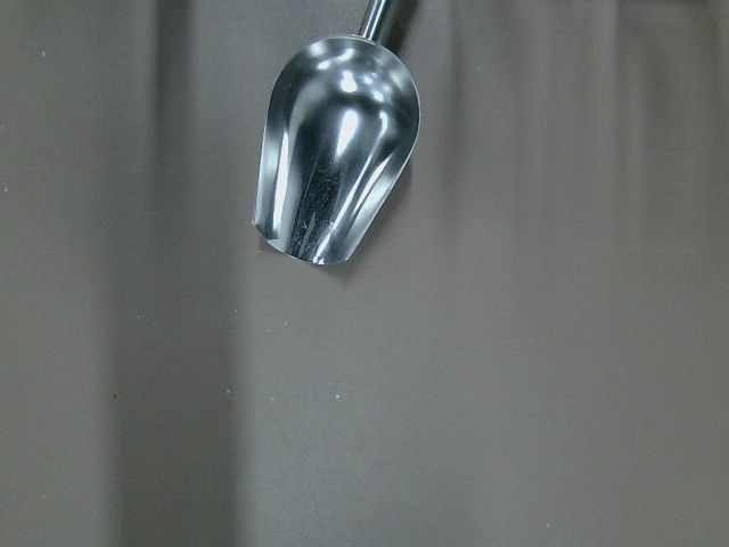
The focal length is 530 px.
d(the point at x=624, y=37, the point at x=548, y=125) (inches) = 3
real distance the point at x=268, y=525 to the point at x=605, y=164 (inches) = 14
3D dist the point at x=423, y=343 to the point at x=278, y=155 (inches) = 6
lens-to-point at x=624, y=37 distance (inches) = 15
distance camera to the point at x=605, y=164 (inches) = 15
measured depth of the point at x=267, y=394 (inches) = 15
the point at x=278, y=155 depth (from camera) (inches) = 13
